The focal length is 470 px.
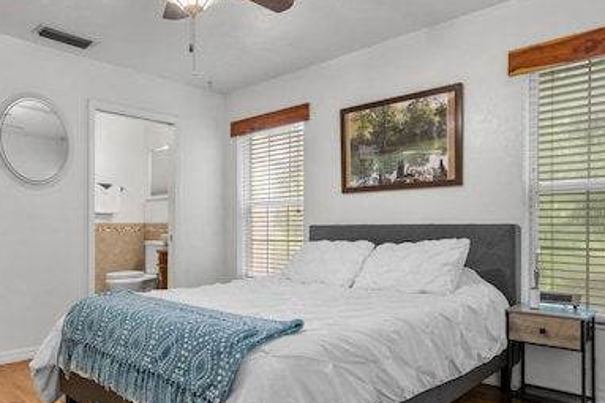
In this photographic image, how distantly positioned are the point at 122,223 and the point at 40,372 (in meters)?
4.15

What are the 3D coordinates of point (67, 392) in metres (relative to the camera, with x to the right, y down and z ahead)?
(-1.23, 1.00, 2.31)

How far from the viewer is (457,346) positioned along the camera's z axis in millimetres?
2310

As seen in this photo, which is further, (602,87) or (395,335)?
(602,87)

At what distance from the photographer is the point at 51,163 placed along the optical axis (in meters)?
3.83

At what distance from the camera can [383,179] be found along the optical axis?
3.81 meters

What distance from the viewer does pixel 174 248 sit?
4.69m

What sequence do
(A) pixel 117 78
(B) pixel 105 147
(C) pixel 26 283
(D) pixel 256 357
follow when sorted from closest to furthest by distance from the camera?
(D) pixel 256 357 < (C) pixel 26 283 < (A) pixel 117 78 < (B) pixel 105 147

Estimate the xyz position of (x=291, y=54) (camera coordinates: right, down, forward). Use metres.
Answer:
(-0.10, -1.25, 4.09)

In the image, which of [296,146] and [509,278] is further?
[296,146]

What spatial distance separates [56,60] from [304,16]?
2143 millimetres

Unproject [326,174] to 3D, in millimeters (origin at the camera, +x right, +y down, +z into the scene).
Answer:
(206, -233, 4247)

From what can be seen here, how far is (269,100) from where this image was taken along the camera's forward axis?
4.77m

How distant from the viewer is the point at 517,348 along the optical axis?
2997mm

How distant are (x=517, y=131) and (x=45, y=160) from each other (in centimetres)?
360

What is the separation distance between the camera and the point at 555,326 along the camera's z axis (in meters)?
2.64

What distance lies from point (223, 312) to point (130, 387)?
488mm

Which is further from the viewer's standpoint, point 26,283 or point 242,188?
point 242,188

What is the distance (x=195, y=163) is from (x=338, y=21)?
7.22ft

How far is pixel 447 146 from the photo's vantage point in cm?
346

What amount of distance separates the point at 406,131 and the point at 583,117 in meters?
1.16

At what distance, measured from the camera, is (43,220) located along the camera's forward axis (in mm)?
3755

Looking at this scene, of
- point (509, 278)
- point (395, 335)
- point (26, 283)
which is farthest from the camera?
point (26, 283)
